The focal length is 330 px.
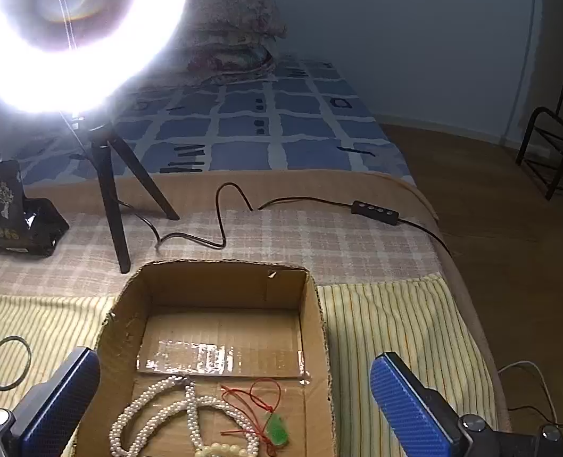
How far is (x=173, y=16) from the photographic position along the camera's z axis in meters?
0.239

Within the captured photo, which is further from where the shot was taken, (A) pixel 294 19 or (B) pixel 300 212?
(A) pixel 294 19

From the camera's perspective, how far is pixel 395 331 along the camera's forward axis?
31.1 cm

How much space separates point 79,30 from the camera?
0.752 feet

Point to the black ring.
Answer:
(9, 362)

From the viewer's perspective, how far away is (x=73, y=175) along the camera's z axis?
55.7 centimetres

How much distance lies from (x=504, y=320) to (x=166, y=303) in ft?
2.866

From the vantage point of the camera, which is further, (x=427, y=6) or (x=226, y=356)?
(x=427, y=6)

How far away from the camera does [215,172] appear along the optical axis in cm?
53.7

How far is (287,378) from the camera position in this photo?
26.9 centimetres

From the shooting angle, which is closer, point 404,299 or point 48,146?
point 404,299

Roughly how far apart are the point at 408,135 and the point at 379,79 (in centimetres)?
31.3

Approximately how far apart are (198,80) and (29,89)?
31.90 inches

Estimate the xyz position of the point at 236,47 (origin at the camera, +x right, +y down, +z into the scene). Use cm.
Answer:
(-12.1, -57.7, 91.8)

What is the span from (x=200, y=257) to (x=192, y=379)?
0.163 meters

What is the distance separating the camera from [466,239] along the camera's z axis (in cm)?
97.9

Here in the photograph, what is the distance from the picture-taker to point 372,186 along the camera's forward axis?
526mm

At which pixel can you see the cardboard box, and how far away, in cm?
[214, 289], 30.8 cm

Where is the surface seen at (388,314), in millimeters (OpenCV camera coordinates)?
(116, 88, 327)
